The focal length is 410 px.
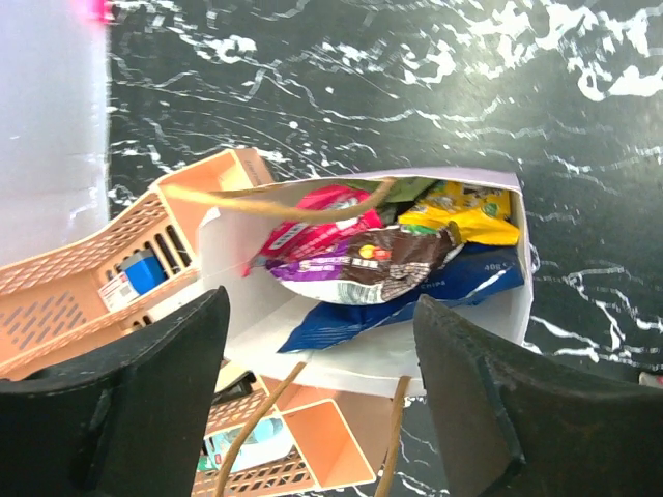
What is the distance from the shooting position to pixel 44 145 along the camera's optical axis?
1.511ft

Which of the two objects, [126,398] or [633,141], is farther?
[633,141]

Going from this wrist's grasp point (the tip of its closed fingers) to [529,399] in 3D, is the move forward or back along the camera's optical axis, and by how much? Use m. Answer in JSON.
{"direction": "back", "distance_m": 0.084}

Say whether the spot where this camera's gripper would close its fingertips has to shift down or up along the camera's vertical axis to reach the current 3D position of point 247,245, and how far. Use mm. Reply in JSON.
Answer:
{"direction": "up", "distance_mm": 22}

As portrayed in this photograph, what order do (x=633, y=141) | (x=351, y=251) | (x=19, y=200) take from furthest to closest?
(x=19, y=200) → (x=633, y=141) → (x=351, y=251)

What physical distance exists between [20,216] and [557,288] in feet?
1.847

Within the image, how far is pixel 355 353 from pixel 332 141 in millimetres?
232

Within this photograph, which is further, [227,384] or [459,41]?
[227,384]

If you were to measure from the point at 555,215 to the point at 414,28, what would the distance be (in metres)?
0.190

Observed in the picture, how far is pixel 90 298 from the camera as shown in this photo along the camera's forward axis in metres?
0.541

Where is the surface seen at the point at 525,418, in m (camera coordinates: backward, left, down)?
(-0.066, -0.033, 0.028)

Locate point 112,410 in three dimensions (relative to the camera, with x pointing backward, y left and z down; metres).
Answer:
(-0.070, 0.037, 0.028)

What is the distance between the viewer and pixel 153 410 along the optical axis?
8.7cm

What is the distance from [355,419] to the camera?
362 millimetres

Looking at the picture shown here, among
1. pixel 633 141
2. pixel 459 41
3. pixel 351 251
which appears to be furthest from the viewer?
pixel 459 41

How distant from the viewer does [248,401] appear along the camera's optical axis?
466mm

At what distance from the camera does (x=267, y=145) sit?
1.353 feet

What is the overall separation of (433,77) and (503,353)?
301 millimetres

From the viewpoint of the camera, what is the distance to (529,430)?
0.065 meters

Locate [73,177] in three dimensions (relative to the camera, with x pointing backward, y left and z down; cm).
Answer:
(-50.2, 31.3, -9.2)

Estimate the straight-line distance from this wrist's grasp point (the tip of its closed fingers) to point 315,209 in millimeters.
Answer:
72

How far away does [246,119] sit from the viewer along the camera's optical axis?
416 millimetres

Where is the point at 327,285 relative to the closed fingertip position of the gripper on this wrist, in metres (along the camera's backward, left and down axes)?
(-0.073, -0.004, 0.000)

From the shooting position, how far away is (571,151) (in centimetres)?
30.7

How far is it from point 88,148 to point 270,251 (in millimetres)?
392

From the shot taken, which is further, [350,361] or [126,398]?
[350,361]

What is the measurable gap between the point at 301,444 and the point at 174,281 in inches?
8.07
